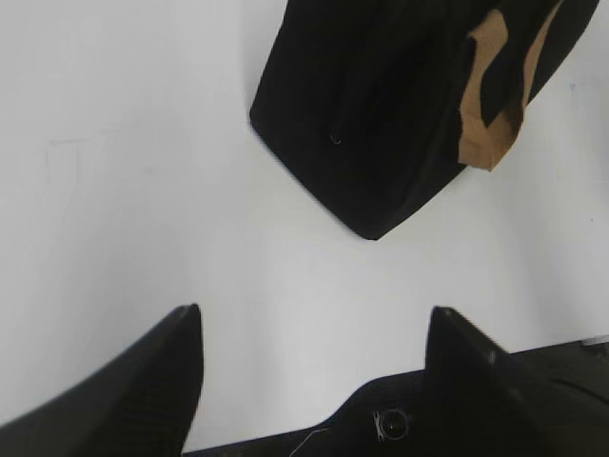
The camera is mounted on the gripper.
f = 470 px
* **closer: the spot at pixel column 163, row 385 or the spot at pixel column 197, row 45:** The spot at pixel column 163, row 385.
* **the spot at pixel column 374, row 264 distance from viewpoint:** 39.2 cm.
* **measured depth of the spot at pixel column 196, row 47:** 44.6 cm.
